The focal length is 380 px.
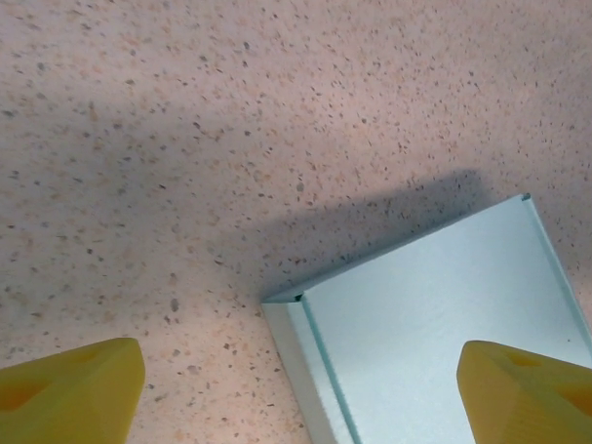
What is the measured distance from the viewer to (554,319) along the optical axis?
0.635ft

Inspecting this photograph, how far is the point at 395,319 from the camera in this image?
0.518 ft

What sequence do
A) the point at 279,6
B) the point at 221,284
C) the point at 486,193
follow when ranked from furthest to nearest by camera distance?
the point at 486,193 → the point at 279,6 → the point at 221,284

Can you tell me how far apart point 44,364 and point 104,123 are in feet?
0.410

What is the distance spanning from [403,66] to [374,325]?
0.178 m

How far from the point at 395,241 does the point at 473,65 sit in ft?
0.522

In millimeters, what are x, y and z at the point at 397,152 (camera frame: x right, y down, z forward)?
(62, -42, 232)

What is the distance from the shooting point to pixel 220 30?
20.3 centimetres

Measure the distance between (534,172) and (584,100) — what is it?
111 mm

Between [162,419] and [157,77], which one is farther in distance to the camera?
[157,77]

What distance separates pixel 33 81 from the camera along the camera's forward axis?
0.162 metres

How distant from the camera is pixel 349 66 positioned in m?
0.232

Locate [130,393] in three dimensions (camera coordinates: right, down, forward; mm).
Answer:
(-39, 40, 88)

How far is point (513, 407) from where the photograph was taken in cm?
7.1

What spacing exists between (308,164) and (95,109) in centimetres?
10.6

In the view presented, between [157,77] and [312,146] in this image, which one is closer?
[157,77]

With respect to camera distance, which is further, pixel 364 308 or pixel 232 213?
pixel 232 213

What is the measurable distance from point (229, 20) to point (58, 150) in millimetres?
113

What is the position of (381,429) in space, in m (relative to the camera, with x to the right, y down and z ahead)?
(0.033, 0.079, 0.144)

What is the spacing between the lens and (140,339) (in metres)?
0.157

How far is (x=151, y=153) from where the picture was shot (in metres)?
0.175

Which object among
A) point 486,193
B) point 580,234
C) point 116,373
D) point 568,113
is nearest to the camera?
point 116,373

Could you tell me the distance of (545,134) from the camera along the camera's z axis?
0.294 m
